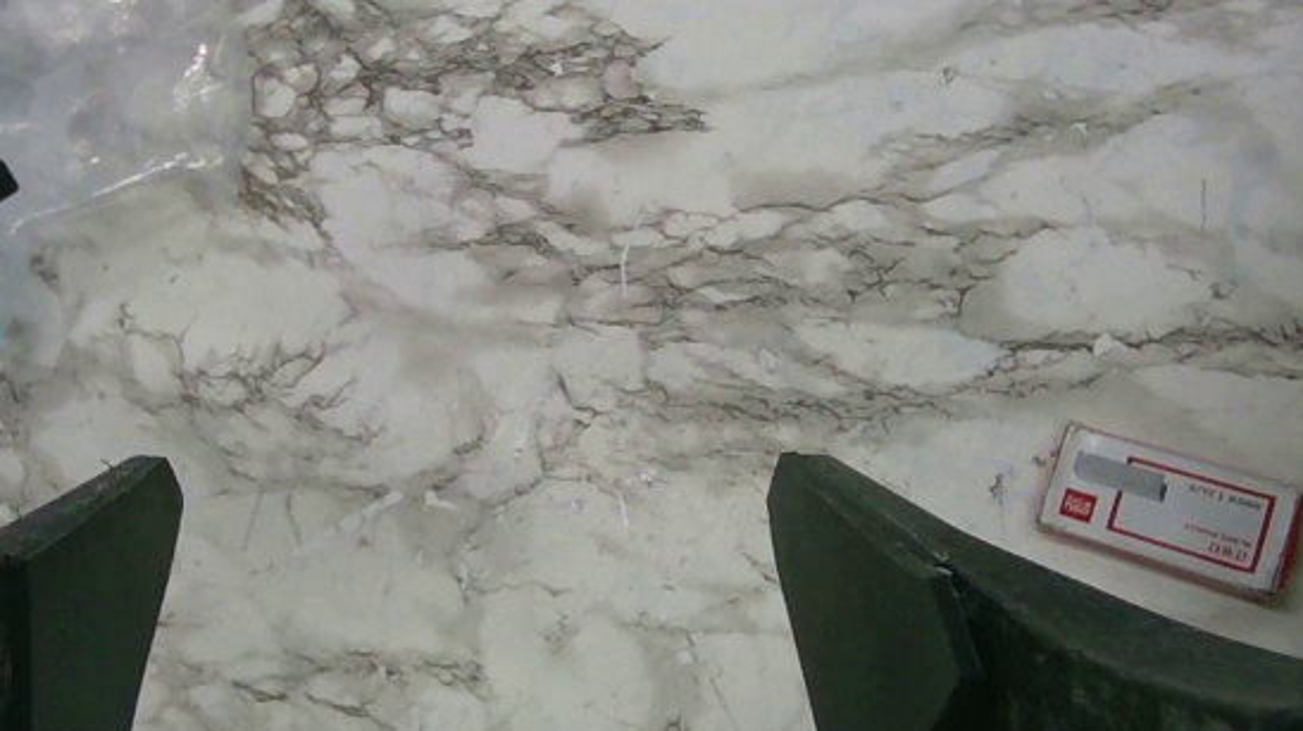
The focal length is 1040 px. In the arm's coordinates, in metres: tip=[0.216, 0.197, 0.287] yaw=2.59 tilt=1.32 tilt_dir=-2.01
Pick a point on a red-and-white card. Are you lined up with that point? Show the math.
Red-and-white card: at (1173, 508)
Where the gripper would land if lowered straight down: (803, 677)
Gap right in the picture ~ 0.128 m
Gap up in the picture ~ 0.044 m
Picture right, in the arm's axes = (cos(yaw), sin(yaw)) = (cos(2.59), sin(2.59)) = (-0.852, 0.524)
Picture up, in the arm's axes = (-sin(yaw), cos(yaw)) = (-0.524, -0.852)
Move = gap right * picture right + gap up * picture up = 0.128 * (-0.852, 0.524) + 0.044 * (-0.524, -0.852) = (-0.132, 0.030) m
New position = tip + move = (0.216, 0.197) + (-0.132, 0.030) = (0.084, 0.227) m
Distance to move = sqrt((-0.132)**2 + 0.030**2) = 0.135 m
Lined up (within 0.02 m)? 0.135 >= 0.02, so no
